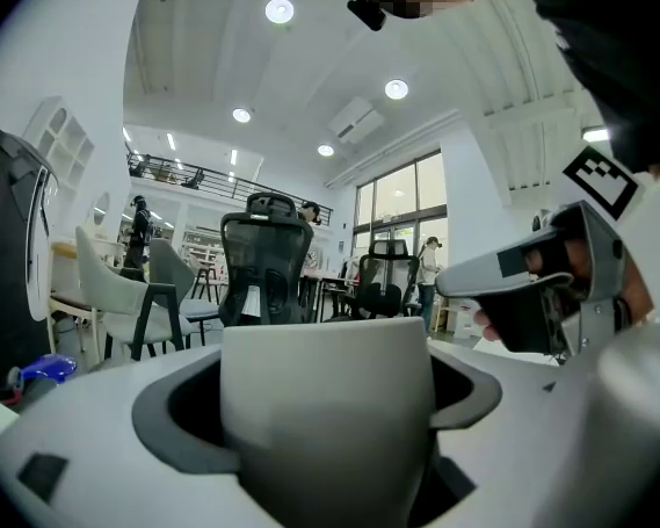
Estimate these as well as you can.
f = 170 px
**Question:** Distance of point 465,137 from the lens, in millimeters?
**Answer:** 2754 mm.

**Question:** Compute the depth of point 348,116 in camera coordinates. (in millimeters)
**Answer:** 3766 mm.

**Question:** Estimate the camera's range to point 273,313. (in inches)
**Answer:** 36.6 in.

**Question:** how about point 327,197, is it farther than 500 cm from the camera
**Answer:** Yep.

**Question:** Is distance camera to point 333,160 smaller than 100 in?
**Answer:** Nope.

